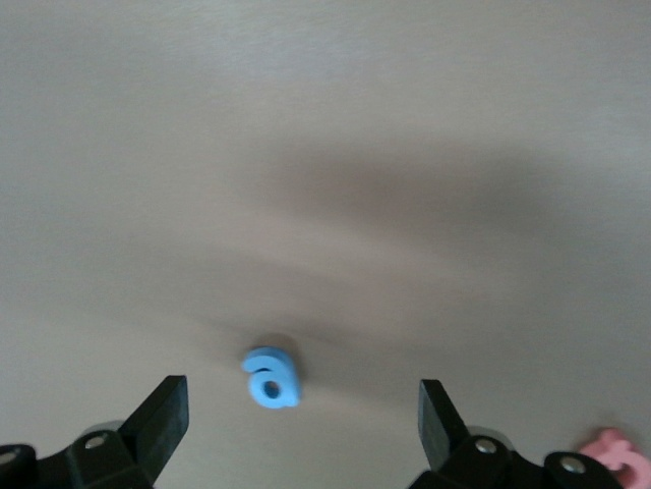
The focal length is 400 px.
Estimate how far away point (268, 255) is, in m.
0.189
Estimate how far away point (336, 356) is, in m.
0.202
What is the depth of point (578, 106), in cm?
15.2
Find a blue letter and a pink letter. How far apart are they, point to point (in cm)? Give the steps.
Blue letter: pixel (273, 378), depth ≈ 20.2 cm
Pink letter: pixel (614, 452), depth ≈ 19.2 cm
Difference across the image ≈ 17.2 cm
Depth difference = 20.2 − 19.2 = 1.0 cm
Straight-line distance = √(difference across the image² + depth difference²) = √(17.2² + 1.0²) = 17.2 cm
